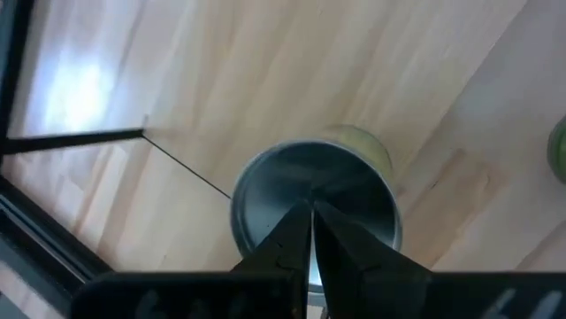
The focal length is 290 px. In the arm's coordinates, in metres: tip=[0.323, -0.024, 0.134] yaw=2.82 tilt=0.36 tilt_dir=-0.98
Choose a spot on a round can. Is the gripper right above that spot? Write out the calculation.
Round can: at (331, 167)
Spot straight below the gripper: (346, 164)
Error right in the picture ≈ 0.006 m, after correcting for the viewing angle (in raw pixels, the point is left of the landing spot)
Error up in the picture ≈ 0.017 m
Picture right, in the arm's axes = (cos(yaw), sin(yaw)) = (cos(2.82), sin(2.82)) = (-0.949, 0.316)
Picture up, in the arm's axes = (-sin(yaw), cos(yaw)) = (-0.316, -0.949)
Move = error right × picture right + error up × picture up = 0.006 × (-0.949, 0.316) + 0.017 × (-0.316, -0.949) = (-0.011, -0.014) m
Target = tip + move = (0.323, -0.024) + (-0.011, -0.014) = (0.312, -0.038) m
Length of the move = √((-0.011)² + (-0.014)²) = 0.018 m
Lined up (within 0.02 m)? 0.018 < 0.02, so yes
